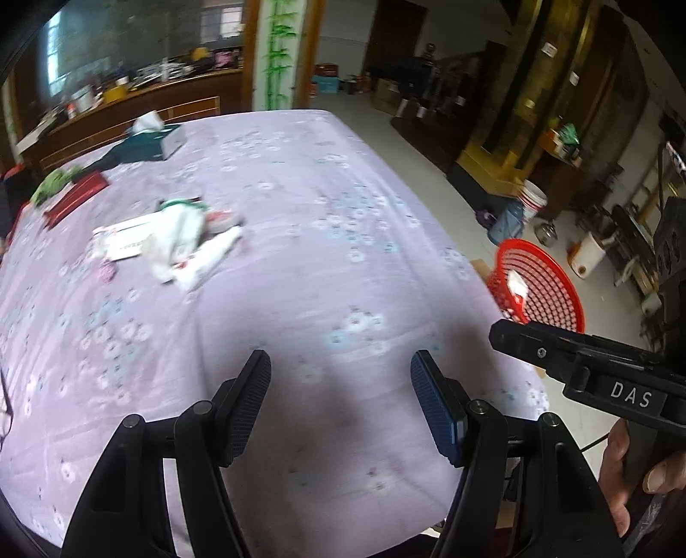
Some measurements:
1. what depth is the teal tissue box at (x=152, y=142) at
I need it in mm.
369 mm
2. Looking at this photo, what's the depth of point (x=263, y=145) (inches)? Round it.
19 in
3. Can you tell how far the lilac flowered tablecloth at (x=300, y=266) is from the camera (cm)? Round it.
30 cm
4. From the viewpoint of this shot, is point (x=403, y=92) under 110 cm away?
no
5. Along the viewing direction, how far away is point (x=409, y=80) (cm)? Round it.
234 cm
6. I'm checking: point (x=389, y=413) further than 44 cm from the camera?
no
